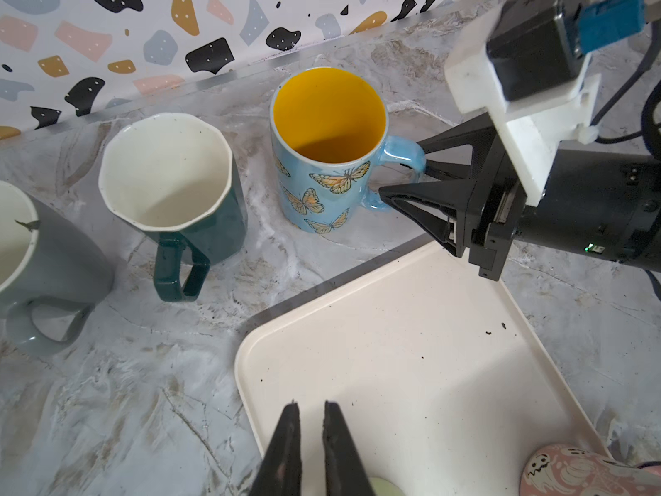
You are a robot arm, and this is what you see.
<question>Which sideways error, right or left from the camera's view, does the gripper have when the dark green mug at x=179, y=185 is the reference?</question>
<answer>Right.</answer>
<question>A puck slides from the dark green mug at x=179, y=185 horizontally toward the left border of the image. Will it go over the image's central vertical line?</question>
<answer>No.</answer>
